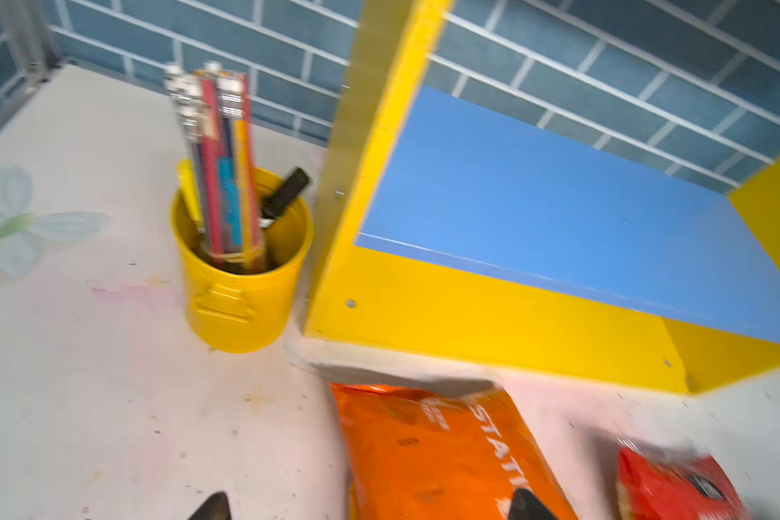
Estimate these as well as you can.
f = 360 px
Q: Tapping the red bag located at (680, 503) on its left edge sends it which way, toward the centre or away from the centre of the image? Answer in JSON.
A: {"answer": "away from the centre"}
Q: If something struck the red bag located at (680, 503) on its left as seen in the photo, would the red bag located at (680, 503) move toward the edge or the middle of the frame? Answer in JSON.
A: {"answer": "the edge"}
